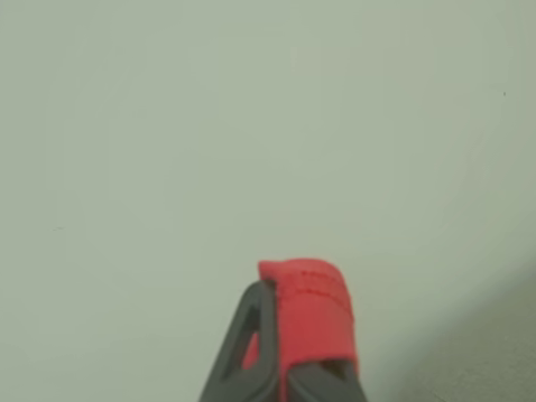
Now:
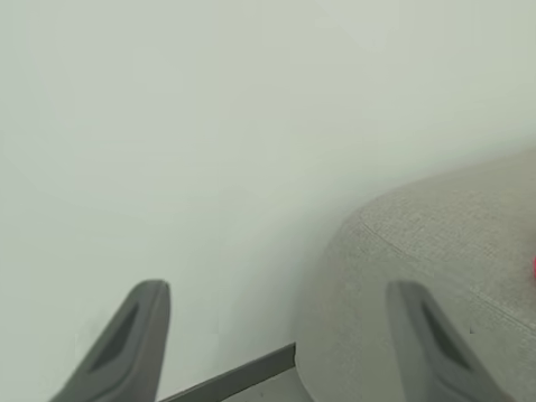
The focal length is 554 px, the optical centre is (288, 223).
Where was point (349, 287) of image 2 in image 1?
out of view
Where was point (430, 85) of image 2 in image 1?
[451, 240]
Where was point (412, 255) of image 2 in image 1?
out of view
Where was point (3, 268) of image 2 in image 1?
out of view
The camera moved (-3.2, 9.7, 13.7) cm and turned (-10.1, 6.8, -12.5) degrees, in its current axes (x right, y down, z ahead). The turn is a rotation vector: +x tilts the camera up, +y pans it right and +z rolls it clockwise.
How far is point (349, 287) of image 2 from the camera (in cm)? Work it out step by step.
Same point in image 1: out of view, so can't triangulate
Depth by eye ≈ 53.9 cm
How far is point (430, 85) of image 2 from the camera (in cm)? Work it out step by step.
Same point in image 1: (451, 240)
Lens distortion: small
Corrected for the turn = (451, 240) rotated by (10.1, -6.8, 12.5) degrees = (386, 171)
Shift in y = 171 − 85 = 86 px
Pixels from centre = 171 − 223 = -52 px
Depth = (focal length × move down − pixels from centre × move ahead) / shift = (554 × 9.7 − (-52) × 13.7) / 86 = (5373.8 − (-712.4)) / 86 = 6086.2 / 86 = 70.8 cm
